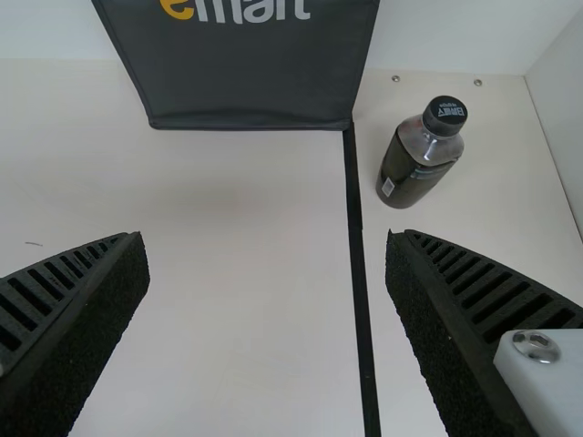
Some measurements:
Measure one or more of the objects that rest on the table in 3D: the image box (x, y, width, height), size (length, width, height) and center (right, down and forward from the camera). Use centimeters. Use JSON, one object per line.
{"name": "dark plastic bottle", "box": [376, 96, 91, 112], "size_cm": [6.8, 4.9, 16.5], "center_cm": [14.4, -6.4, 42.0]}

